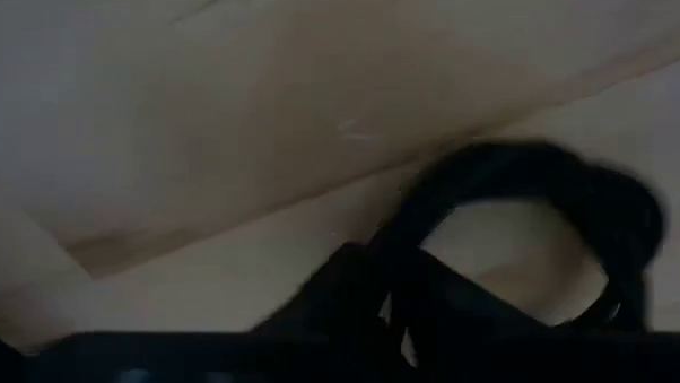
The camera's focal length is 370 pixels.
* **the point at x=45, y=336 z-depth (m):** 0.135
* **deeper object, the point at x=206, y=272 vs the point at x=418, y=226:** point at x=206, y=272
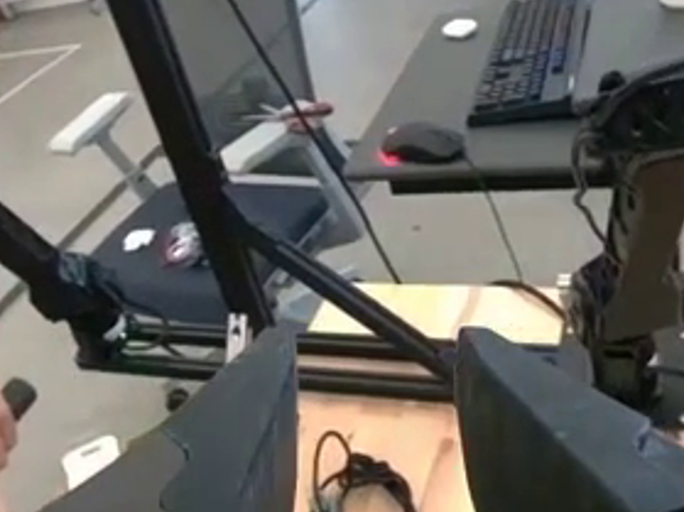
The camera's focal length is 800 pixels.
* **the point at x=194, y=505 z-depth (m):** 0.060
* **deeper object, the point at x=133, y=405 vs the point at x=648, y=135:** point at x=133, y=405
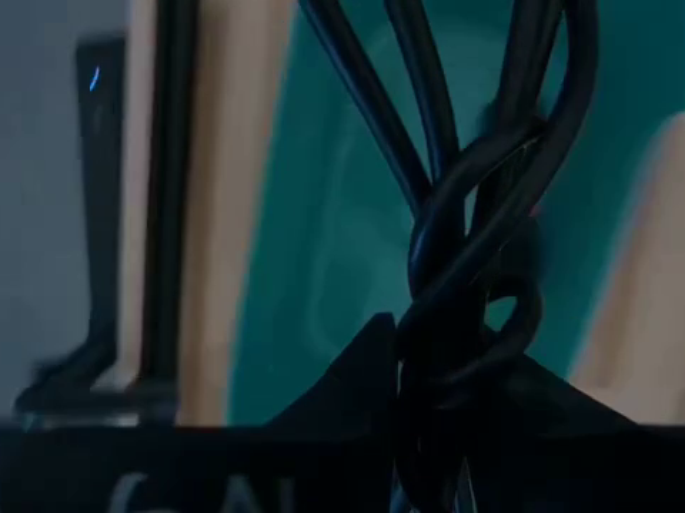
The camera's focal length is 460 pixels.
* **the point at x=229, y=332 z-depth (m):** 0.341
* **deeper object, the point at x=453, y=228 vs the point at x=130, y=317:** point at x=130, y=317
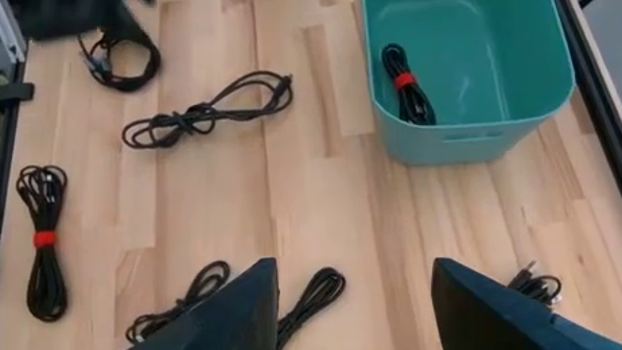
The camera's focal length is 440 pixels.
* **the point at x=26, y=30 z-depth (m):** 0.319
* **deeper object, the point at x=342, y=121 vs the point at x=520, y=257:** point at x=342, y=121
